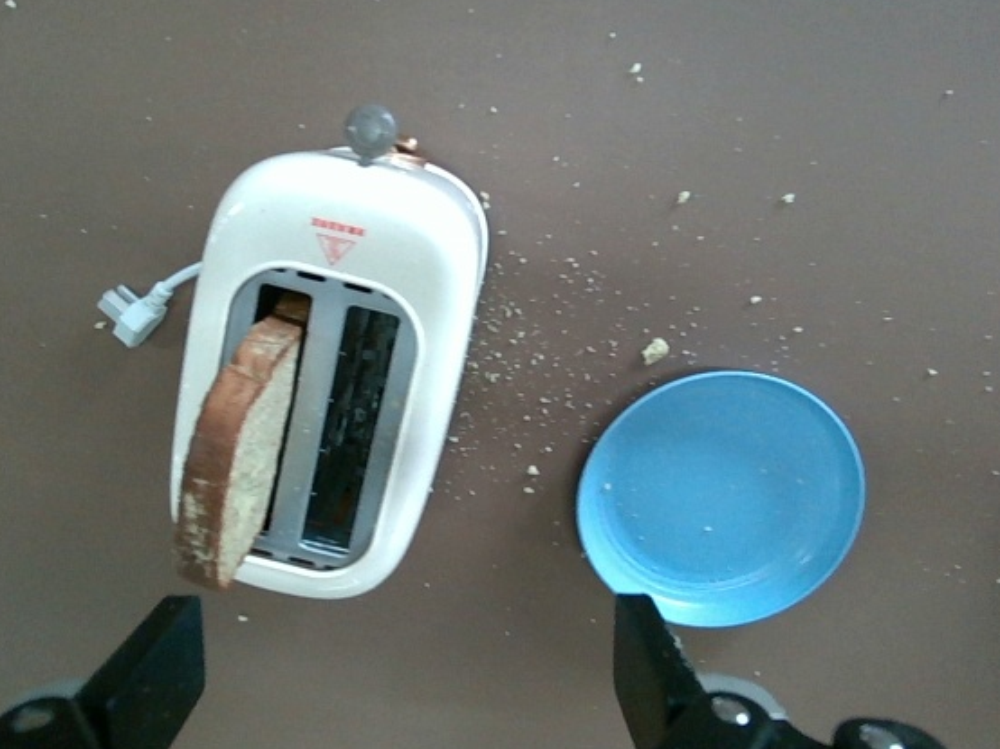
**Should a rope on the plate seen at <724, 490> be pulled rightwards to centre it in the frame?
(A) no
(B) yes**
A

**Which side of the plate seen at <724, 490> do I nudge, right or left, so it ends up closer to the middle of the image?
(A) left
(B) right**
B

